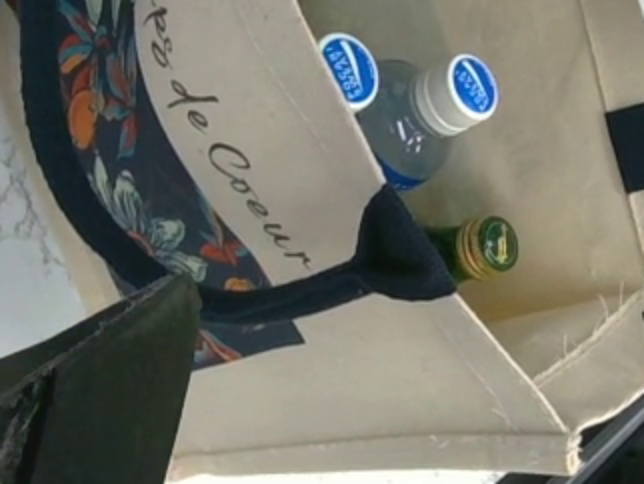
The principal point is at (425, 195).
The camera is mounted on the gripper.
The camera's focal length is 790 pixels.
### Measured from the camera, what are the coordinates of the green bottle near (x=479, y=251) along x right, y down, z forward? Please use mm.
(23, 24, 341)

